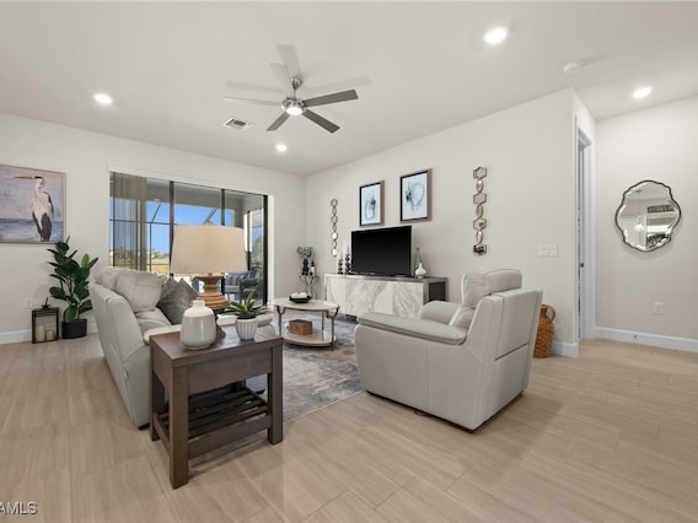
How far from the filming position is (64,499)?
1353mm

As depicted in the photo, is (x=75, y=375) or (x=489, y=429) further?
(x=75, y=375)

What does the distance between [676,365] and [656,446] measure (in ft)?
6.25

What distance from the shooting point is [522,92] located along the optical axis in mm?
3382

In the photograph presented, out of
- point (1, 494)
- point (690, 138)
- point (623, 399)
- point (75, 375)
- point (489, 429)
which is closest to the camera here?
point (1, 494)

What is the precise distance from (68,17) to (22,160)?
8.52ft

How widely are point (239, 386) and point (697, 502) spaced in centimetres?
241

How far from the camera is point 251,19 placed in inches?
90.5

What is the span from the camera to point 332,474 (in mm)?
1528

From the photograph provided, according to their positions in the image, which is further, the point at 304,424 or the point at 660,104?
the point at 660,104

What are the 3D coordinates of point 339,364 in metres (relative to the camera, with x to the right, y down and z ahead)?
(-0.09, 0.98, 3.07)

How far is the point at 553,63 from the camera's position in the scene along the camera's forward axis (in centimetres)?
286

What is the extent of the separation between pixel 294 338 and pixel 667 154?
4.69 meters

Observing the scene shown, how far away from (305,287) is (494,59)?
197 inches

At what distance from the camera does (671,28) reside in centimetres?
245

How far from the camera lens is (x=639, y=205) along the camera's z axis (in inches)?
150

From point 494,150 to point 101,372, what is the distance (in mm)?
4715

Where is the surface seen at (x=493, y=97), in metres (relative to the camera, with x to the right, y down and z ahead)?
(1.55, -1.77, 3.48)

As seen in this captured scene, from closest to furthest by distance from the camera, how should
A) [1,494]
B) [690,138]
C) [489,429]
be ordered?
[1,494] → [489,429] → [690,138]

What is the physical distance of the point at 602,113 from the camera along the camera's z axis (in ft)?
12.8

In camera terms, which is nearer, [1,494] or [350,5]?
[1,494]

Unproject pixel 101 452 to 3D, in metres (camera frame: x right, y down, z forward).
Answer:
(-1.31, 1.01, 1.68)

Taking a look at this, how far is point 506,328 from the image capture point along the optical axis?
1921 mm
